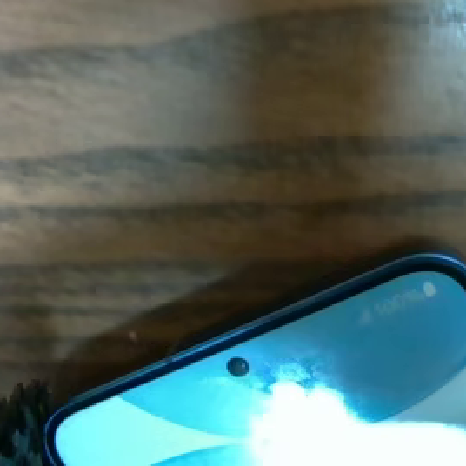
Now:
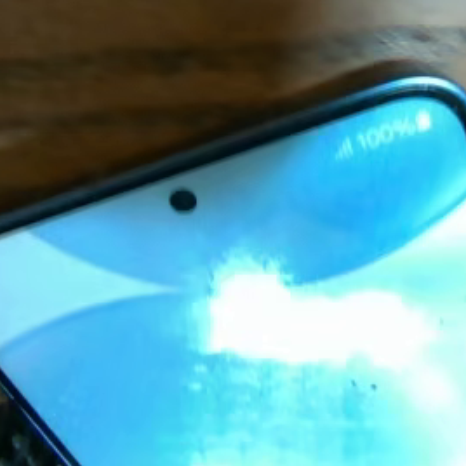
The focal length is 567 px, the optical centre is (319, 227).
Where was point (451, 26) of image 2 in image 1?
[166, 146]
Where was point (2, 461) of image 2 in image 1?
on the gripper
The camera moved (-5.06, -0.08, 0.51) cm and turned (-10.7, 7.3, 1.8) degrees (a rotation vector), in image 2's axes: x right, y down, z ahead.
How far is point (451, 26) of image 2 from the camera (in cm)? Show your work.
Match in image 1: (166, 146)
Lens distortion: small
Without the rotation = (166, 146) rotated by (10.7, -7.3, -1.8) degrees = (71, 34)
Disparity in x = 71 - 451 = -380 px
Pixels from centre = 71 - 319 = -248 px
Depth = (focal length · move right - pixels from centre · move ahead) / disparity = (567 · (-5.06) - (-248) · 0.51) / (-380) = (-2869.02 - (-126.48)) / (-380) = -2742.54 / (-380) = 7.2 cm
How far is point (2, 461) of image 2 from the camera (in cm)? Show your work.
Match in image 1: it moves with the camera, so can't triangulate
Depth ≈ 8.4 cm
